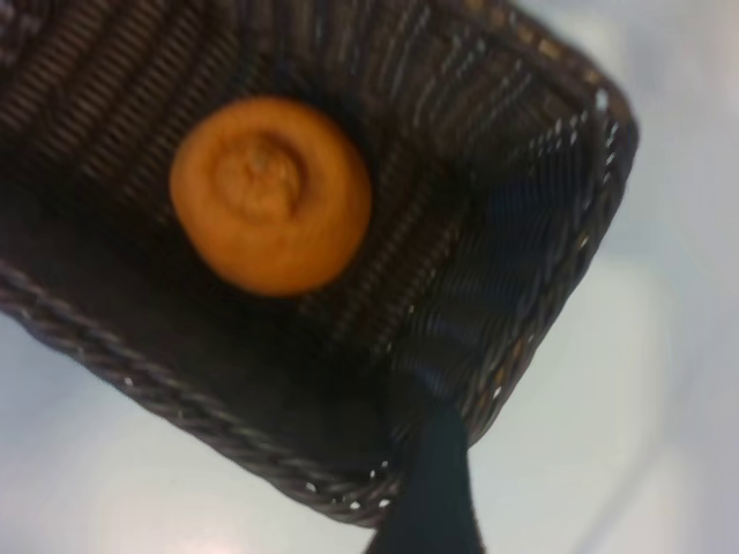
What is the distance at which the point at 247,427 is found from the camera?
20.8 centimetres

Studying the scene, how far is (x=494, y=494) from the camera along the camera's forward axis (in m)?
0.315

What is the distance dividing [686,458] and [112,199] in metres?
0.330

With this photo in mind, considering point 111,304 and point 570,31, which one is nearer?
point 111,304

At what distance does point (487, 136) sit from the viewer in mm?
287

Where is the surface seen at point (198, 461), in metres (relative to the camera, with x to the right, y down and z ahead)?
(-0.089, 0.100, 0.303)

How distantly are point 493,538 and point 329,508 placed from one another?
14.6cm

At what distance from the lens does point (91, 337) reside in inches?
8.31

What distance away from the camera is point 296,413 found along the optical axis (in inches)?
9.47

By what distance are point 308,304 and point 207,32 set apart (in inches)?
5.96

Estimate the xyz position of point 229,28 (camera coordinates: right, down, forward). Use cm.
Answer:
(-7.6, -12.4, 31.3)

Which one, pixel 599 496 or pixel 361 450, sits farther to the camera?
pixel 599 496

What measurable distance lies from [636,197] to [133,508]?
0.316 meters

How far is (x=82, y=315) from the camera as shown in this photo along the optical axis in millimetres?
214

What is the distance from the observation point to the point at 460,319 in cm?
26.2

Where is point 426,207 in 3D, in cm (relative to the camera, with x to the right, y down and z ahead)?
(2.9, -3.1, 32.0)

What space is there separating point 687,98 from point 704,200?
0.061m

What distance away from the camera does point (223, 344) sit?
0.266m

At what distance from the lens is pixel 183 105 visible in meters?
0.310

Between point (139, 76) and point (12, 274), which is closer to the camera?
point (12, 274)

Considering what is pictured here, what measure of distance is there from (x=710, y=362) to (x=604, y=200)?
165mm
